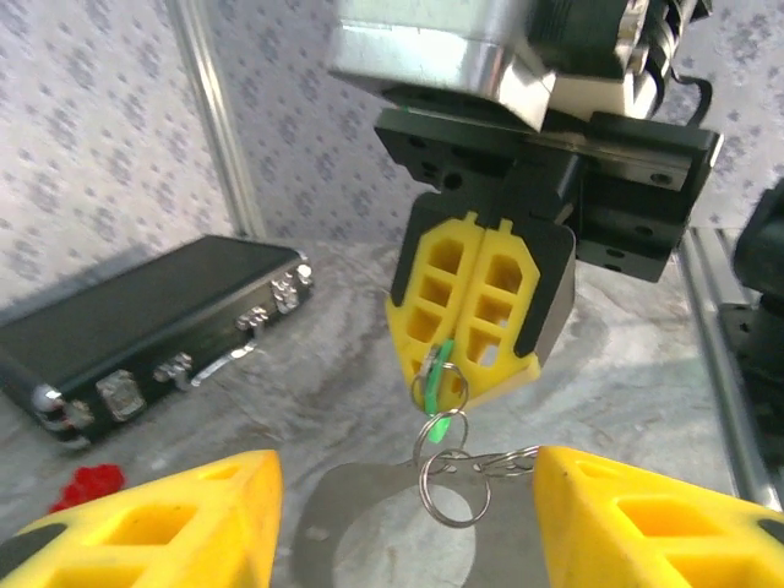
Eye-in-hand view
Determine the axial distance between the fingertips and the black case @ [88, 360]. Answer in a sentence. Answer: Only counting the approach direction, the black case @ [88, 360] is forward of the fingertip plane by 27 cm.
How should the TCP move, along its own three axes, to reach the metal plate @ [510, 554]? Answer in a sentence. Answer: The gripper-frame move from the fingertips to the metal plate @ [510, 554] is 6 cm right, 19 cm down and 12 cm forward.
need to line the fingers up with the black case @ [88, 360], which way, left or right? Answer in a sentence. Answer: To line up with the black case @ [88, 360], the gripper must shift left.
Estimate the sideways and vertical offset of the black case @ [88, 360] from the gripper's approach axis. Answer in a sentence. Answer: In the gripper frame, pointing the fingers straight at the black case @ [88, 360] calls for a shift of 27 cm left and 16 cm down.
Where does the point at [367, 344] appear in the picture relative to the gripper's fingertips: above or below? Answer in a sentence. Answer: In the picture, the point at [367, 344] is above the gripper's fingertips.
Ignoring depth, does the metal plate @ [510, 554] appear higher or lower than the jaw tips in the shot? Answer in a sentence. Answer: The metal plate @ [510, 554] is lower in the shot.
